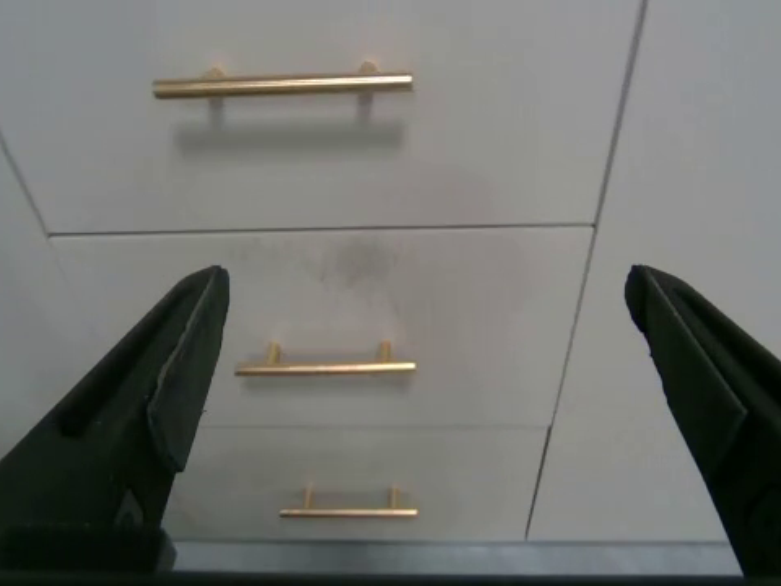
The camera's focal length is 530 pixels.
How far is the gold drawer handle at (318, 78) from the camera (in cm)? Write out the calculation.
Real span ≈ 15.0 cm
Edges: (153, 84), (412, 76)
Span in pixels = √((412 − 153)² + (84 − 76)²) = 259 px
Distance from the camera = focal length × real span / span in pixels = 530 × 15.0 / 259 = 30.7 cm
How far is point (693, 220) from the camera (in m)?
0.393
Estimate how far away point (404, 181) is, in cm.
37.1
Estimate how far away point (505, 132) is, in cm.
34.9
